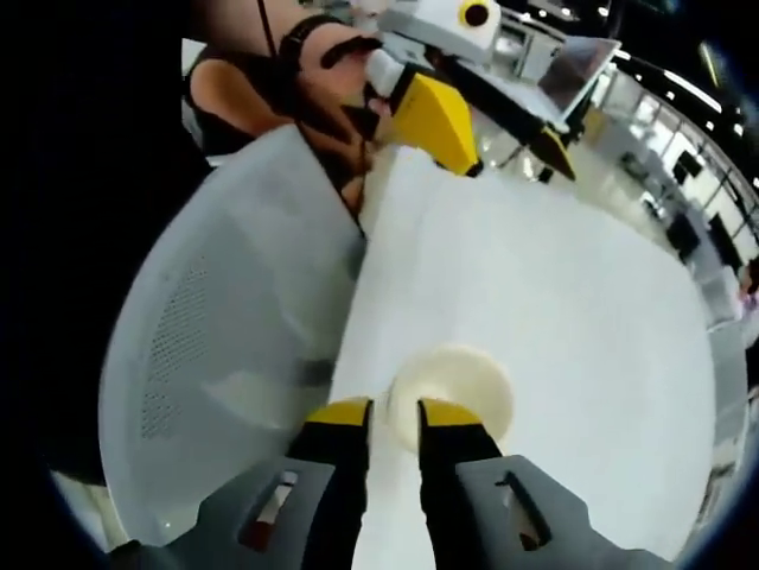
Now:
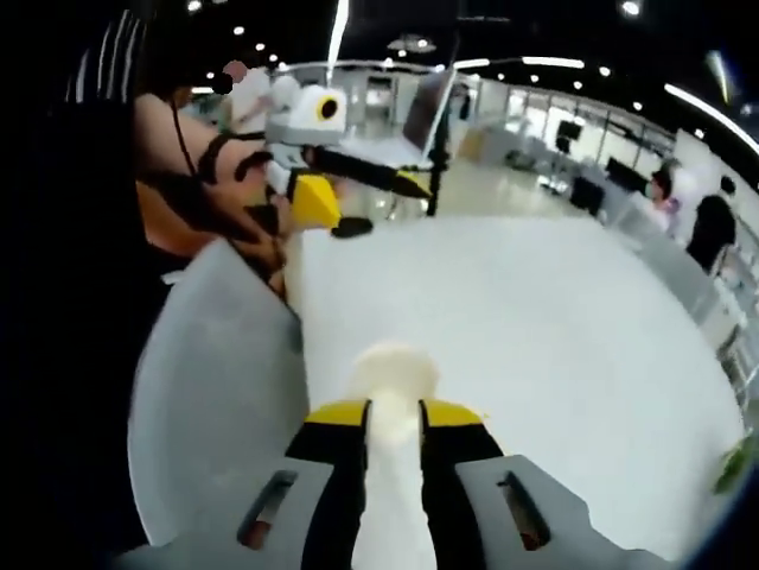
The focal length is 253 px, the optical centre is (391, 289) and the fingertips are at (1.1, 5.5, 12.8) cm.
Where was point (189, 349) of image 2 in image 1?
[219, 239]
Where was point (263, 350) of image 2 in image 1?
[313, 262]
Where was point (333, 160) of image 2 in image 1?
[465, 80]
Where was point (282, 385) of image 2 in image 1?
[325, 305]
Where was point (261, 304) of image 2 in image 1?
[325, 209]
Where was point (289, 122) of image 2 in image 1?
[417, 12]
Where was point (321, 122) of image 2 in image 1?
[462, 28]
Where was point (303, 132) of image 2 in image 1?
[433, 29]
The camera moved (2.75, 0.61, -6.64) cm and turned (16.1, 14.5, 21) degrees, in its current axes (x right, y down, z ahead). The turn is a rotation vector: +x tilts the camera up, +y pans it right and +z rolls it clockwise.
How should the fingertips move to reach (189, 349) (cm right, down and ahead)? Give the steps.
Same point in image 1: (219, 239)
Lens distortion: too large to triangulate
Depth by eye ≈ 17.6 cm
Right of the camera ≈ -19.2 cm
Down from the camera ≈ 5.7 cm
From the fingertips = (right, down, depth) - fingertips = (-19.2, 5.7, 17.6) - (1.1, 5.5, 12.8) = (-20.3, 0.2, 4.8) cm
Would the fingertips close on that exact spot? no
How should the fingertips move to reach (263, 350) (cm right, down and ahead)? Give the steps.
Same point in image 1: (313, 262)
Lens distortion: too large to triangulate
Depth by eye ≈ 28.4 cm
Right of the camera ≈ -16.2 cm
Down from the camera ≈ 7.7 cm
From the fingertips = (right, down, depth) - fingertips = (-16.2, 7.7, 28.4) - (1.1, 5.5, 12.8) = (-17.3, 2.2, 15.6) cm
Would the fingertips close on that exact spot? no
